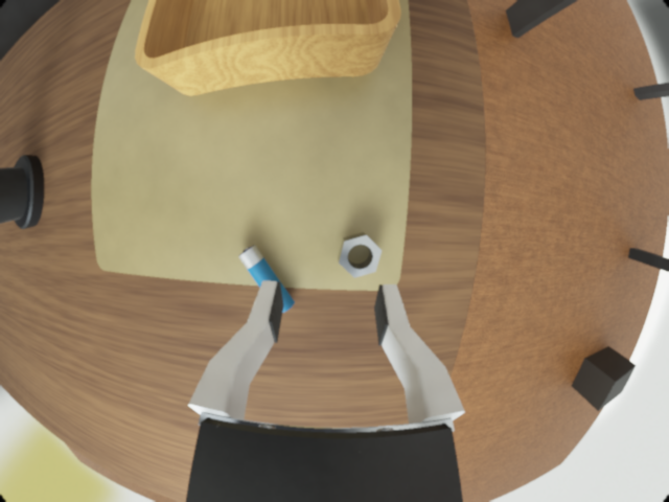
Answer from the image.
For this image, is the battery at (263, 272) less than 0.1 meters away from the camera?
No.
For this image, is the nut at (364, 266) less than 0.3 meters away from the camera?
Yes.
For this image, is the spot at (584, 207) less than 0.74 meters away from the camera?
No.
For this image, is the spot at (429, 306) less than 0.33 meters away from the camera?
Yes.
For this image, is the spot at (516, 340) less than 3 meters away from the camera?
Yes.
